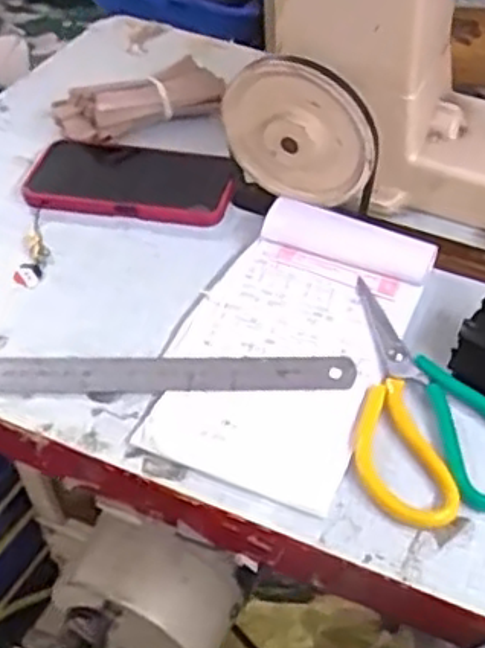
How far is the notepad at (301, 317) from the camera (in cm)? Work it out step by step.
Endpoints: (342, 214), (226, 485)
Physical span ≈ 20.5 cm
Span in the image = sqrt((342 - 226)^2 + (485 - 214)^2) = 295 px
Focal length ≈ 860 px
Depth = focal length * physical span / span in the image = 860 * 20.5 / 295 = 59.8 cm
